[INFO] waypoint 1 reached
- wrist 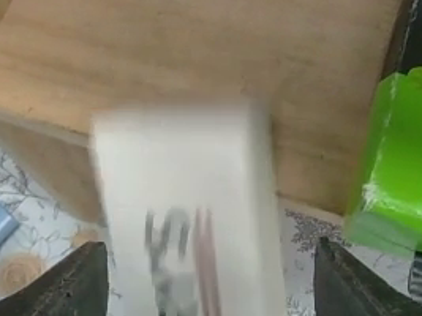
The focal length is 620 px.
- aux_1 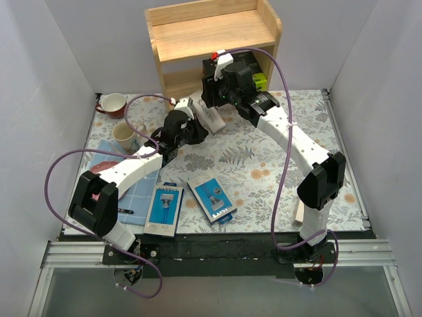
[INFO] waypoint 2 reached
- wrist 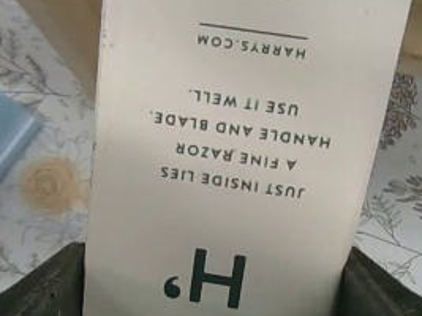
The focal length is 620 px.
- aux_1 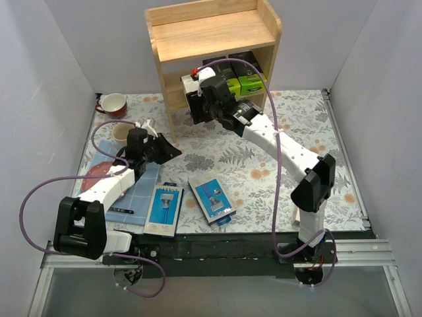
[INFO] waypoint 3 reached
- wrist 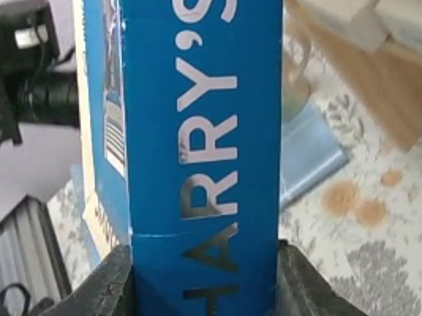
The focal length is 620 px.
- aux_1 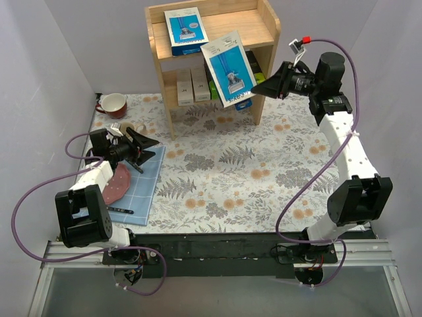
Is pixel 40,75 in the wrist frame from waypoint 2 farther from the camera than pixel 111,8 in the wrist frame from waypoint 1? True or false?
True

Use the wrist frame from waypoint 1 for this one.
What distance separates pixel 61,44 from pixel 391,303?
About 20.9 cm

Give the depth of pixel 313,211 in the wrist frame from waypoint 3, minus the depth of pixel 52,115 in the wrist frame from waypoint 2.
19.8 cm

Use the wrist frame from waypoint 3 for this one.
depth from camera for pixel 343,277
About 56.7 cm

